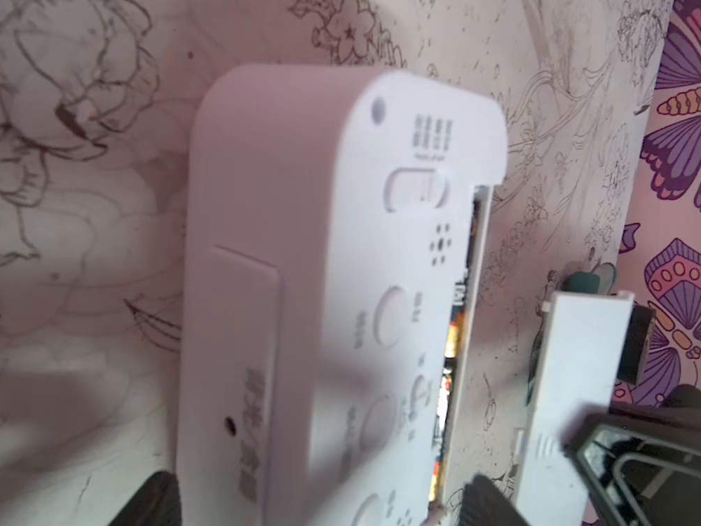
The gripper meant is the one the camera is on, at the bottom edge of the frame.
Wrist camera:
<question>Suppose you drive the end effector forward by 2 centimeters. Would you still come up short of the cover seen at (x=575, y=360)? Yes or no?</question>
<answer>Yes.</answer>
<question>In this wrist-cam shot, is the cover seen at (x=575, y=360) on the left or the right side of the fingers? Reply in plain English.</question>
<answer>It's right for the cover seen at (x=575, y=360).</answer>
